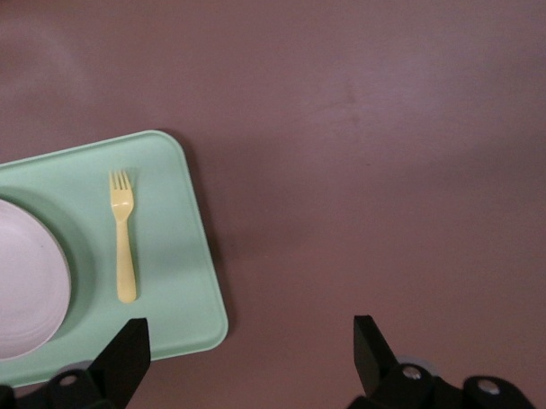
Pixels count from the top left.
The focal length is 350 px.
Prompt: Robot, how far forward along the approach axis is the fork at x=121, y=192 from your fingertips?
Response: 23.3 cm

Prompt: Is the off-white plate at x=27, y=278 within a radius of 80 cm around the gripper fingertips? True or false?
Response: True

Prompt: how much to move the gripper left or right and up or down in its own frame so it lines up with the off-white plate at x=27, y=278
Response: 27.8 cm to the left, then 6.6 cm down

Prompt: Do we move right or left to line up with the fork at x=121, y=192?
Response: Left

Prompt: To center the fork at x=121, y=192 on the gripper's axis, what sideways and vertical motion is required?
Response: 15.8 cm to the left, then 3.5 cm up

